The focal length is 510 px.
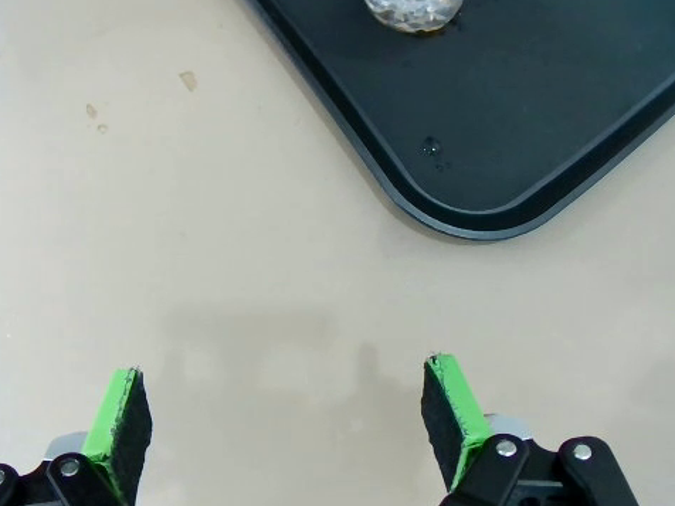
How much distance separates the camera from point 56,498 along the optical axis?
84mm

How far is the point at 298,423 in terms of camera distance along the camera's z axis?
0.803 ft

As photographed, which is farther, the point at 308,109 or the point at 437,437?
the point at 308,109

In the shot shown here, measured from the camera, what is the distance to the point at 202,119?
0.257m

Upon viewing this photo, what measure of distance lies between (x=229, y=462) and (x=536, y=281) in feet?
0.592

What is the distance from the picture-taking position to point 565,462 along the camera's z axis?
0.310 feet

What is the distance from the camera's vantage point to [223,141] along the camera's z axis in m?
0.255

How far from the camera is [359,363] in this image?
24.6 centimetres

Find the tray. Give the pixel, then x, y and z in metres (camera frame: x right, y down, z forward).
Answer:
(597, 84), at (0.144, -0.091, 0.248)

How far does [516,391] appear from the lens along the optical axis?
243mm

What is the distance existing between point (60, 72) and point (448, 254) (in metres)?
0.244

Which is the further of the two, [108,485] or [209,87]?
[209,87]

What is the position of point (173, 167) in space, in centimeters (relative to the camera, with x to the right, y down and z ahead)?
(-8.5, -4.4, 25.5)

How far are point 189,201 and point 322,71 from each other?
3.76 inches

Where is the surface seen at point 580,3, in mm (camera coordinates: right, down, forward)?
(143, -142, 251)

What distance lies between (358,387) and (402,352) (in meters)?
0.027

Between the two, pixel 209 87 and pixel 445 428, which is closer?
pixel 445 428

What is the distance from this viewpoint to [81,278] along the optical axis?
0.253m
